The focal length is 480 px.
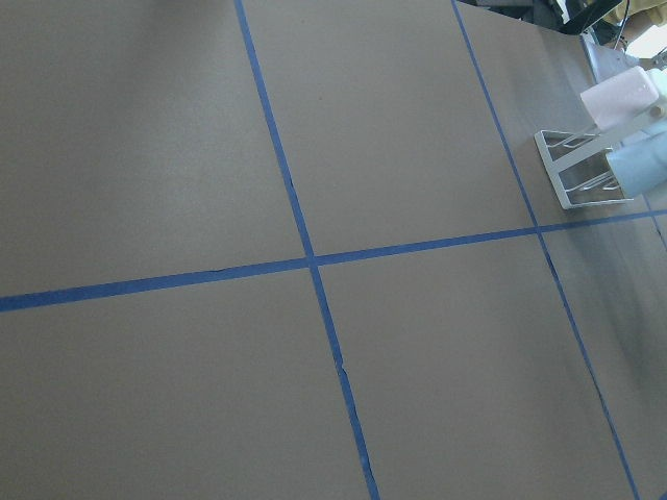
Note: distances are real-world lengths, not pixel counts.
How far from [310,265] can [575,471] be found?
0.413m

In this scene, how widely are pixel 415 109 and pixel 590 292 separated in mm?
380

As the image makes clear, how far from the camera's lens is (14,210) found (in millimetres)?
343

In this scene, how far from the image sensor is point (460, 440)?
0.495 meters

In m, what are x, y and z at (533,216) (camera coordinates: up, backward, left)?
(0.054, -0.705, -0.289)

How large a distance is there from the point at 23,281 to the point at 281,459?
23.2 cm

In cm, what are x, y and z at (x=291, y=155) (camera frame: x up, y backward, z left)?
(10.0, -49.7, 4.4)

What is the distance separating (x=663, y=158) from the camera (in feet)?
2.159

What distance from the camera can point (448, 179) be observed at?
62.5cm

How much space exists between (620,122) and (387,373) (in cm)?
52.7

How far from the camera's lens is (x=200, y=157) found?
17.27 inches

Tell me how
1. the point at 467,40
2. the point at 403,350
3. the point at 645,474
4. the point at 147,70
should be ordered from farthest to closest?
the point at 467,40, the point at 645,474, the point at 403,350, the point at 147,70

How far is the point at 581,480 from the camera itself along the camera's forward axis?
57.4 cm

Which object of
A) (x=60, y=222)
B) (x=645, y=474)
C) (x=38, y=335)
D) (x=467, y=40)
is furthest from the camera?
(x=467, y=40)

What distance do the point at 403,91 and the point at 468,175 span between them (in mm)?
141

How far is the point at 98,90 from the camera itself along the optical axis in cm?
40.7

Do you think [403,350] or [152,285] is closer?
[152,285]

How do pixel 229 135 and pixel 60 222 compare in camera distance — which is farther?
pixel 229 135

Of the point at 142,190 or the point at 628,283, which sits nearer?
the point at 142,190

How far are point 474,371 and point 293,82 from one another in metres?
0.376

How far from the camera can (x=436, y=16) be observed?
2.428 ft

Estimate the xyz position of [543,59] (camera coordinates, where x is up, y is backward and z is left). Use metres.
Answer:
(0.358, -0.896, -0.388)

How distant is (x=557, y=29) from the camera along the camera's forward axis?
1.137m
